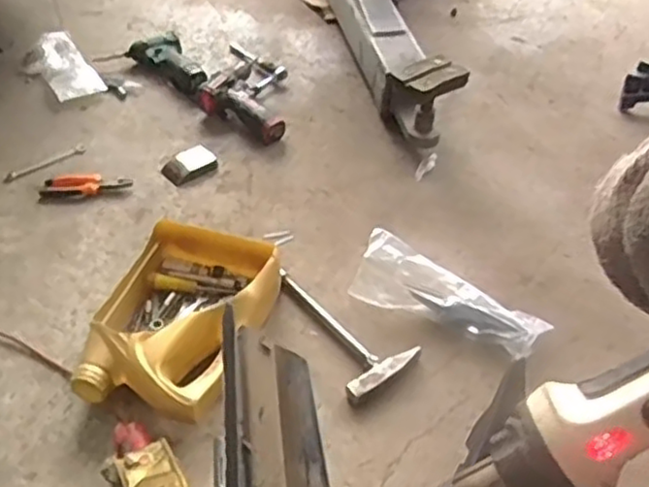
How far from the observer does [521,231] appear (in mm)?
1198

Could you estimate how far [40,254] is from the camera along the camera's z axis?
44.11 inches

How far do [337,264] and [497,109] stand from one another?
0.59 metres

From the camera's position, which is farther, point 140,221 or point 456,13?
point 456,13

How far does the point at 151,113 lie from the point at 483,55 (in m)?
0.82

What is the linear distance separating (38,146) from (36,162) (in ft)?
0.20

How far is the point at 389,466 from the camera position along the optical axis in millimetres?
874

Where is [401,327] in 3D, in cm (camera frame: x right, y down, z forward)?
(11.5, 12.5, 102.4)

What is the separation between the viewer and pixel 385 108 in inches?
55.41

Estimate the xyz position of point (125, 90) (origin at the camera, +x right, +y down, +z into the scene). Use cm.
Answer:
(-42.6, -32.7, 146.8)

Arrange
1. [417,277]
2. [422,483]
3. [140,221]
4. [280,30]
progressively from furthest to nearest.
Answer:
[280,30], [140,221], [417,277], [422,483]

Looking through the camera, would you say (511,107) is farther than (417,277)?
Yes

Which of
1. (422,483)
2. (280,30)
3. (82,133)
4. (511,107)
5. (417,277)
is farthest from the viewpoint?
(280,30)

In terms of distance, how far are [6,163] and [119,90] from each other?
0.978 ft

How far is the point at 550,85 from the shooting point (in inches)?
61.73

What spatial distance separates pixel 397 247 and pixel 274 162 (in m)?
0.38

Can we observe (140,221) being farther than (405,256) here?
Yes

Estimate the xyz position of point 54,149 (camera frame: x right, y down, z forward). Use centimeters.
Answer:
(-51.6, -17.9, 131.3)

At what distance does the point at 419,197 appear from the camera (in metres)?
1.27

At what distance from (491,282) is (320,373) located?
0.32 meters

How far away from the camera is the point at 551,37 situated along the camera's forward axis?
1731 millimetres

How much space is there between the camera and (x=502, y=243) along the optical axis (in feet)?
3.86

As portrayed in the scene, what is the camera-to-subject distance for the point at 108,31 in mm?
1670
